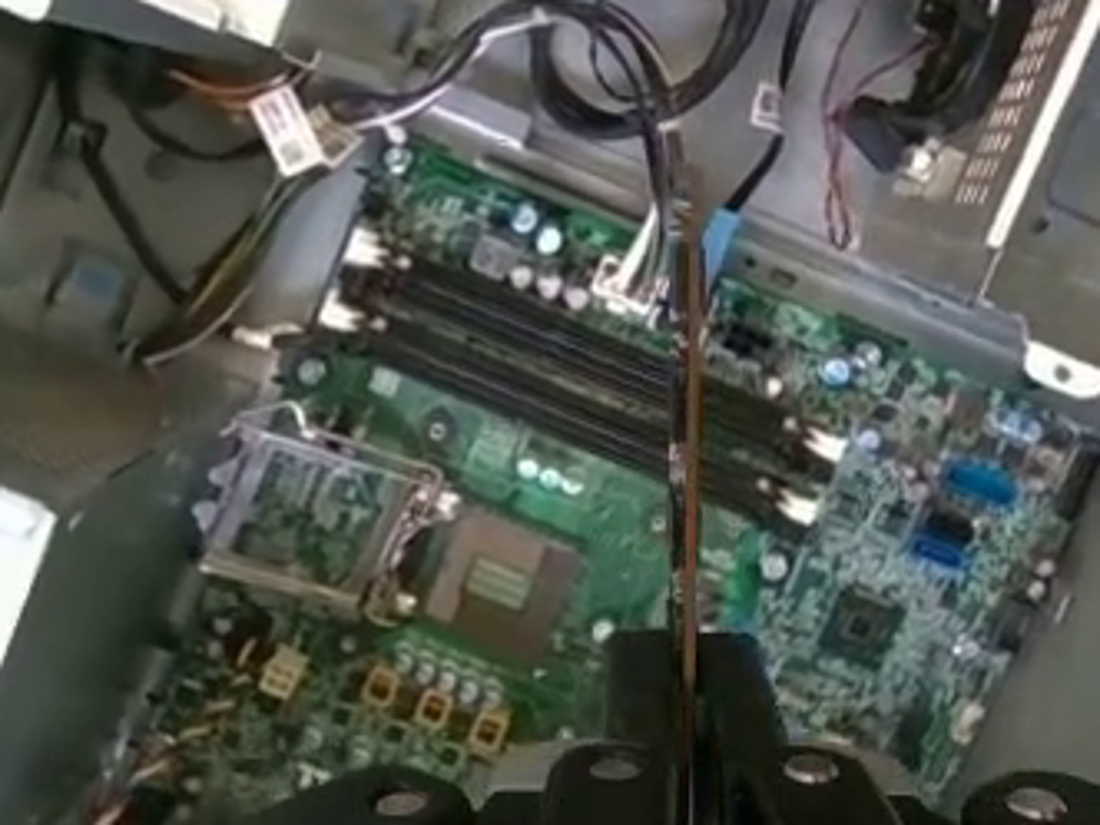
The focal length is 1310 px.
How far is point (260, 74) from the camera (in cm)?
37.5
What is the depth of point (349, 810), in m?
0.10
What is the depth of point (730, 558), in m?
0.41
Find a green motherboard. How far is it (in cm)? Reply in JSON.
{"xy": [439, 535], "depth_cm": 41.2}
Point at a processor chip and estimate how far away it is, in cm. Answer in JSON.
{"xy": [505, 578], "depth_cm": 41.3}
